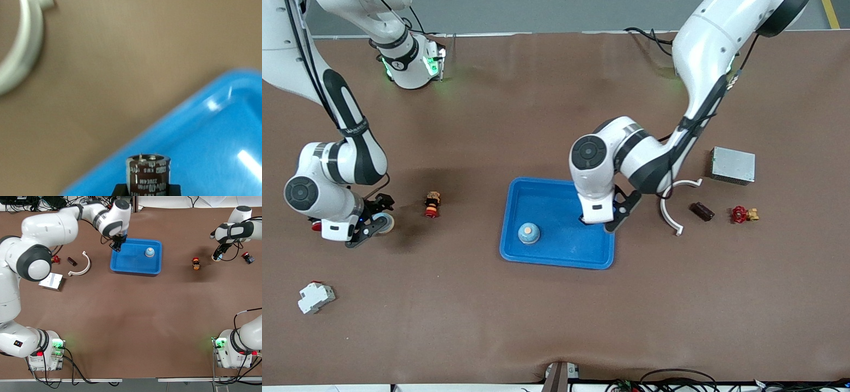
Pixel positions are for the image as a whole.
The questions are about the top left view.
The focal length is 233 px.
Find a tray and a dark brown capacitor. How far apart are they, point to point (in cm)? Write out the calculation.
Tray: pixel (255, 151), depth ≈ 24.3 cm
Dark brown capacitor: pixel (147, 192), depth ≈ 14.1 cm
Difference in the image plane ≈ 10.8 cm
Depth difference = 24.3 − 14.1 = 10.2 cm
Total distance = √(difference in the image plane² + depth difference²) = √(10.8² + 10.2²) = 14.9 cm
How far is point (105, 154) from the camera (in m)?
0.261
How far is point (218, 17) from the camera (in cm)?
25.0
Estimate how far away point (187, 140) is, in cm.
25.0
